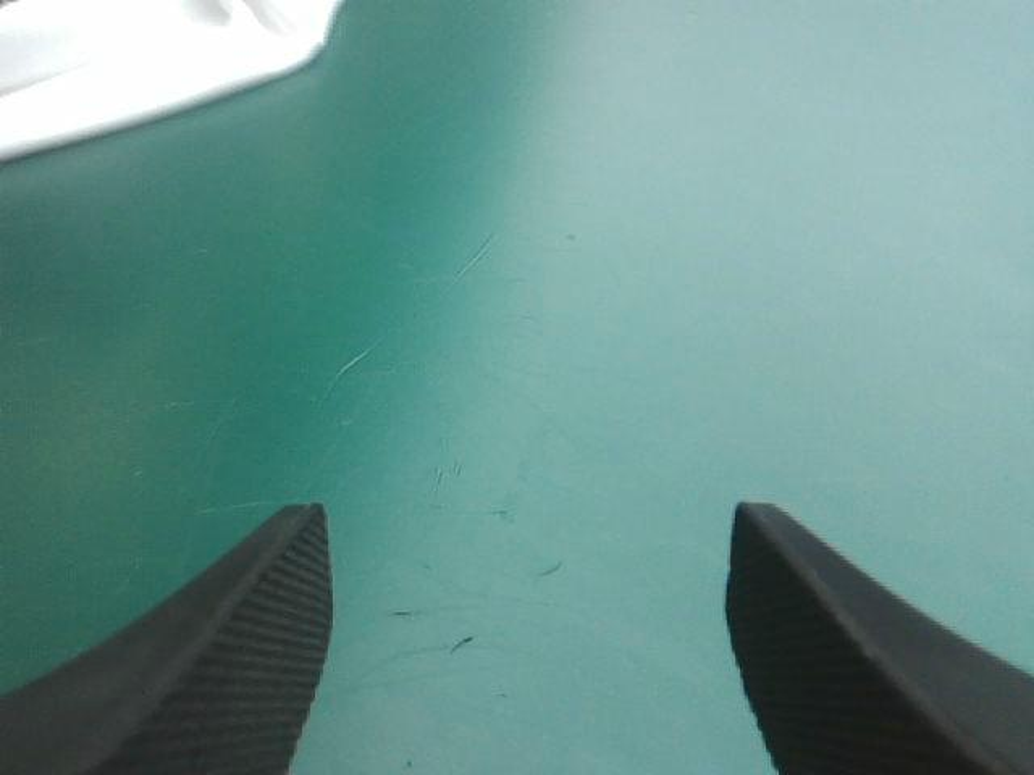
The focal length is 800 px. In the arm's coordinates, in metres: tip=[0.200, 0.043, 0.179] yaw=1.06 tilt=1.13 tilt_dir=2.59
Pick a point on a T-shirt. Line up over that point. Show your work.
T-shirt: pixel (131, 67)
Where the gripper would land: (479, 773)
Gap right in the picture ≈ -0.184 m
Gap up in the picture ≈ 0.310 m
Picture right, in the arm's axes = (cos(yaw), sin(yaw)) = (cos(1.06), sin(1.06)) = (0.489, 0.872)
Picture up, in the arm's axes = (-sin(yaw), cos(yaw)) = (-0.872, 0.489)
Move = gap right · picture right + gap up · picture up = -0.184 · (0.489, 0.872) + 0.310 · (-0.872, 0.489) = (-0.360, -0.009) m
Goal = tip + move = (0.200, 0.043) + (-0.360, -0.009) = (-0.160, 0.034) m
Length of the move = √((-0.360)² + (-0.009)²) = 0.360 m
Lined up before the move (within 0.02 m)? 0.360 ≥ 0.02, so no
